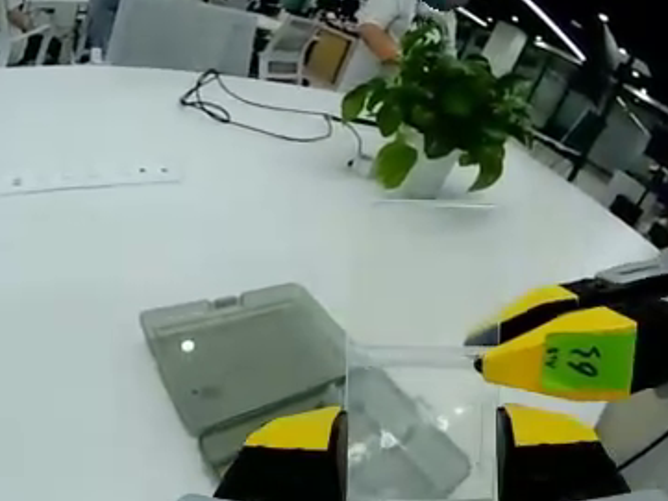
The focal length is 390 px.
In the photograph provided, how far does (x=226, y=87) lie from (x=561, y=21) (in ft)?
16.84

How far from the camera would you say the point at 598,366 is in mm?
91

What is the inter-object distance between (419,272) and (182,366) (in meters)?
0.35

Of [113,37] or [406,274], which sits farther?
[113,37]

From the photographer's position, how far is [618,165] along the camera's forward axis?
13.304ft

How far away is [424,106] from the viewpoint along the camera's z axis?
611mm

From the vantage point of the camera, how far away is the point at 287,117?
89.0cm

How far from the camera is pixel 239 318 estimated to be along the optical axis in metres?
0.33

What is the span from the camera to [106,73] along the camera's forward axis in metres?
0.79

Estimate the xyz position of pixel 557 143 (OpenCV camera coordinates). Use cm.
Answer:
(114.2, -56.5, 172.8)

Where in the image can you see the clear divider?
(411, 426)

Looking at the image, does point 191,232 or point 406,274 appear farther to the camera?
point 406,274

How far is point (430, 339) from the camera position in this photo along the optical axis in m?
0.42

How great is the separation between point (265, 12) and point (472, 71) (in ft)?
11.28

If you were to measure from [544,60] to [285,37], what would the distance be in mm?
3892

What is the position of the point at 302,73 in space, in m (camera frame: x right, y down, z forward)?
(-0.301, -1.403, 2.899)

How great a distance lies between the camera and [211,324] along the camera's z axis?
313 mm

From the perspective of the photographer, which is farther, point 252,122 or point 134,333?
point 252,122
